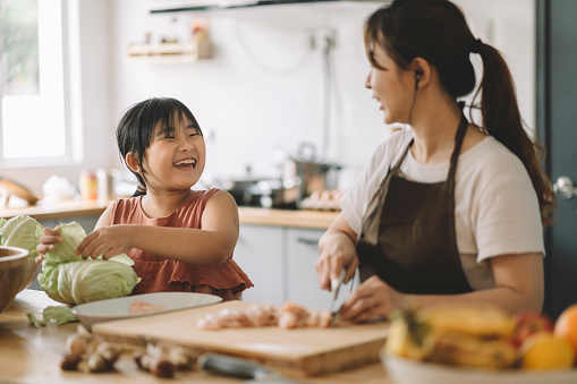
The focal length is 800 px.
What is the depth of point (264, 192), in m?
4.12
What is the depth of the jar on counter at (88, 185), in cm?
459.0
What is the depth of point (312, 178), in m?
4.10
